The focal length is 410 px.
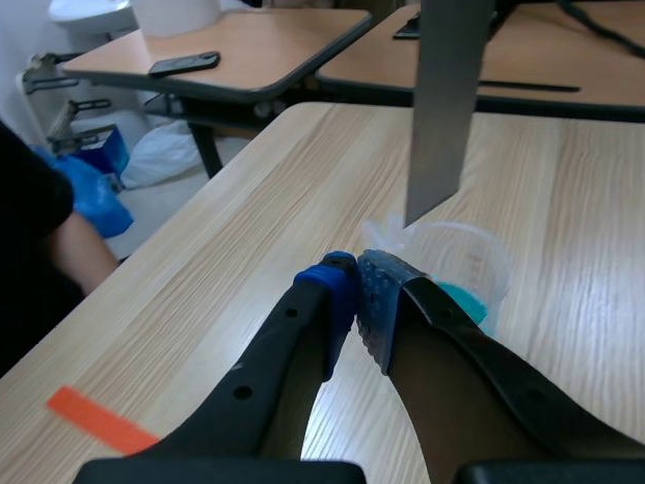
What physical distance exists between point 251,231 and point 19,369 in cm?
25.2

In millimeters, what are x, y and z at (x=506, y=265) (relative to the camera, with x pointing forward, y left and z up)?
(253, -115, -15)

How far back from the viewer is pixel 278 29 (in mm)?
1190

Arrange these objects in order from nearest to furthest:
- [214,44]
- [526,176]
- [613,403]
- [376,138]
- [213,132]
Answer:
[613,403], [526,176], [376,138], [214,44], [213,132]

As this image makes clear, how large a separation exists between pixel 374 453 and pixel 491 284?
5.39 inches

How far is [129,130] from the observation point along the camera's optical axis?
2.299m

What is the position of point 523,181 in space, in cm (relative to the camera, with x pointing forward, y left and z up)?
(45.4, -22.5, 6.8)

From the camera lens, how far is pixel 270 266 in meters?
0.412

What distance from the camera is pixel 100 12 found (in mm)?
2063

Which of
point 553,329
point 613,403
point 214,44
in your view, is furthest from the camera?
point 214,44

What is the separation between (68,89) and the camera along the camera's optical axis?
2.268 metres

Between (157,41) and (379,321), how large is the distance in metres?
1.469

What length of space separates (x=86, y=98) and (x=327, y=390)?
2.620 m

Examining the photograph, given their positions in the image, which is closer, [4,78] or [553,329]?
[553,329]

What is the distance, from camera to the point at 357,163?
1.728 feet

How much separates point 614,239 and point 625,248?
1.4 cm

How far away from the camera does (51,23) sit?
83.90 inches

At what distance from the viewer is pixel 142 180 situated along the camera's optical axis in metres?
2.094

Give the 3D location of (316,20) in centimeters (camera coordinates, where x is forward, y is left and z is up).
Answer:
(119.0, 1.8, 64.2)

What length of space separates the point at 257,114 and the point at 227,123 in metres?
0.097

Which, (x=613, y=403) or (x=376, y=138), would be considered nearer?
(x=613, y=403)

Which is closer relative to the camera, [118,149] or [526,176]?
[526,176]

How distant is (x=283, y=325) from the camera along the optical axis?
7.8 cm
